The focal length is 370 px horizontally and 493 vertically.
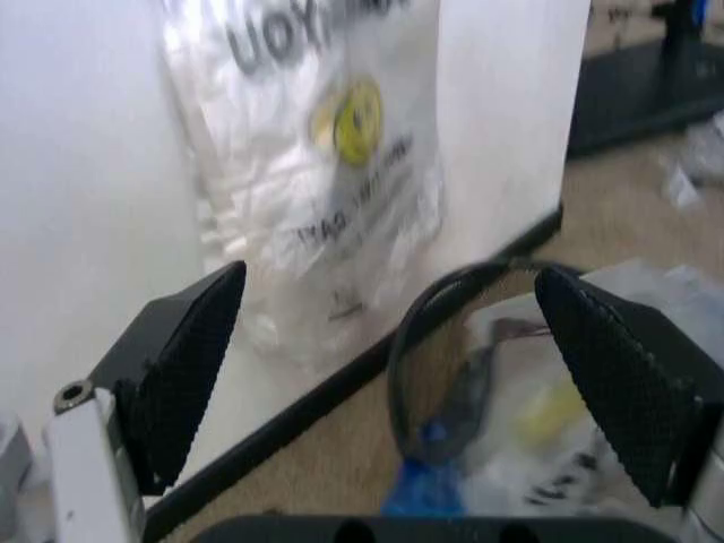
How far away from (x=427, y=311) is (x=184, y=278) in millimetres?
403

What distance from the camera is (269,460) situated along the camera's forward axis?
1.840ft

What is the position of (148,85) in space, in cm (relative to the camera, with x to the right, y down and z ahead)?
(-19.0, -12.6, 32.2)

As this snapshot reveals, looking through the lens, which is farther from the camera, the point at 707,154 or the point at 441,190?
the point at 707,154

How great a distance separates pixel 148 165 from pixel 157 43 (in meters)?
0.08

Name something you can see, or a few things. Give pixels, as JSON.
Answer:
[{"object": "crumpled bag", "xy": [566, 430]}]

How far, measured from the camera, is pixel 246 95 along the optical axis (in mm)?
325

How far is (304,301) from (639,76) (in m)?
1.24

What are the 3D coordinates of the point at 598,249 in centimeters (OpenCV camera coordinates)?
(49.4, -3.8, 75.5)

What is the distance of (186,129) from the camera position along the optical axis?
1.118ft

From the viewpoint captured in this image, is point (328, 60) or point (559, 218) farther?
point (559, 218)

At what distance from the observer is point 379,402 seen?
23.97 inches

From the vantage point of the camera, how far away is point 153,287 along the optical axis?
1.269 ft

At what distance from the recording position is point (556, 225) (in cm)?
79.0

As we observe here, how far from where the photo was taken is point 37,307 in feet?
1.10

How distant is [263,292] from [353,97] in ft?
0.58

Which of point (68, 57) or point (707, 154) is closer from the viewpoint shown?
point (68, 57)

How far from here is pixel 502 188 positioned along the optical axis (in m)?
0.65
